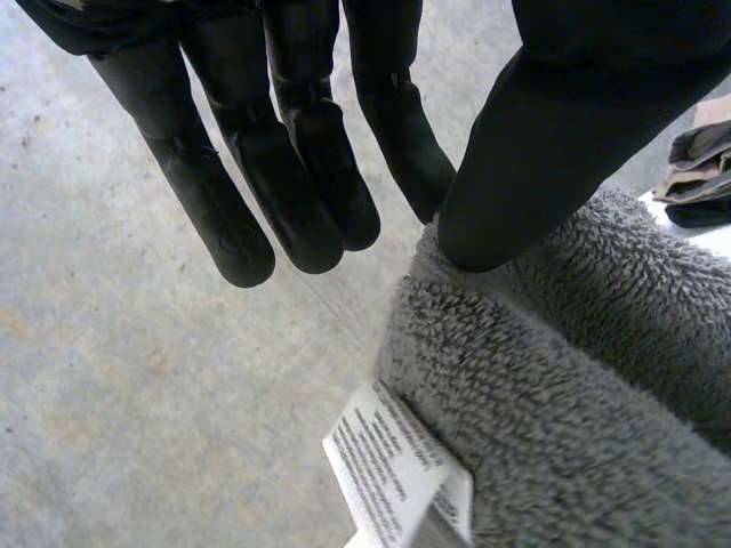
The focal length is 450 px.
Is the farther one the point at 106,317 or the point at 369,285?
the point at 369,285

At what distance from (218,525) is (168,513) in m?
0.07

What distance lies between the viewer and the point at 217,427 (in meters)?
0.67

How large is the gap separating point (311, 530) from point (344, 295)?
371 mm

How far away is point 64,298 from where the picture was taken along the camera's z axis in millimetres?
639

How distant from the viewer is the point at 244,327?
0.70m

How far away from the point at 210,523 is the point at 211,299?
33.0 centimetres

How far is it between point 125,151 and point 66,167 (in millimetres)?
84

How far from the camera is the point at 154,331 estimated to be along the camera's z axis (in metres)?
0.67

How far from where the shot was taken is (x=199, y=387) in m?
0.67

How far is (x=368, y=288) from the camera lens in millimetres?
766

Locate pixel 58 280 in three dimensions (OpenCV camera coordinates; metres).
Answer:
(-0.443, 0.003, 0.640)

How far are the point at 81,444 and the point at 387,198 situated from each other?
23.71 inches

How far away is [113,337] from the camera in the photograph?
0.65 meters

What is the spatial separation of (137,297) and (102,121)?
0.913 feet

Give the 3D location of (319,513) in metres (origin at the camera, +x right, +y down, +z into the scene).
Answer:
(-0.074, 0.367, 0.695)

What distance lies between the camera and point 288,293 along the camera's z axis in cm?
72.7

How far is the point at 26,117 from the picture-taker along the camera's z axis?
658 millimetres

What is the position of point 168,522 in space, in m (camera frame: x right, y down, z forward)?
(-0.284, 0.351, 0.638)
